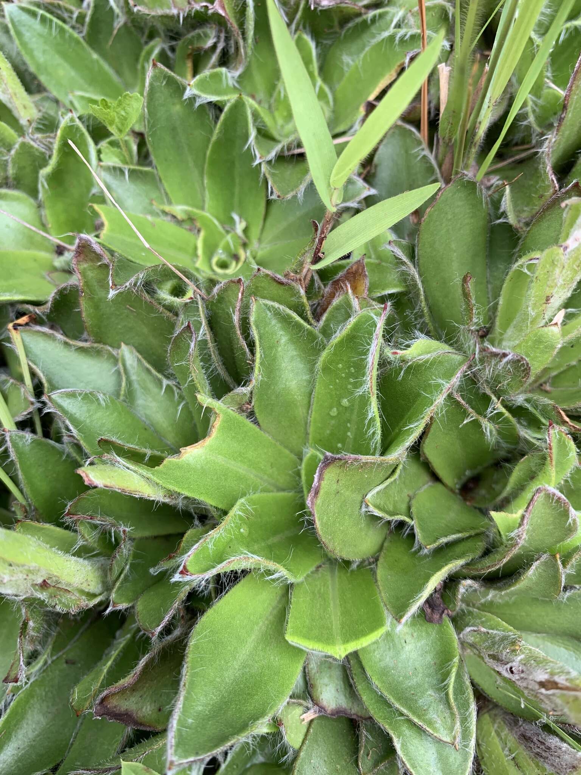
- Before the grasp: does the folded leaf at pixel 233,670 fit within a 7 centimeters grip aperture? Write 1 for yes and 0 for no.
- 1
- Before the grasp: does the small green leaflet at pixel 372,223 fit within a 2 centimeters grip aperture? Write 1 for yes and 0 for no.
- 1
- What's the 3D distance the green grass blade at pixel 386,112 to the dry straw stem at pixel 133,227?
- approx. 7.7 centimeters
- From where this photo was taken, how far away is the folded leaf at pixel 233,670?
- approx. 19.8 centimeters
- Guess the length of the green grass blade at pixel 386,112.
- approx. 4.6 centimeters
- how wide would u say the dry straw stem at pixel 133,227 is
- approx. 0.1 centimeters
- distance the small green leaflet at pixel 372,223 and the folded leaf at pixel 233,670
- approx. 12.2 centimeters
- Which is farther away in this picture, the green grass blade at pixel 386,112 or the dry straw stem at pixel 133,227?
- the dry straw stem
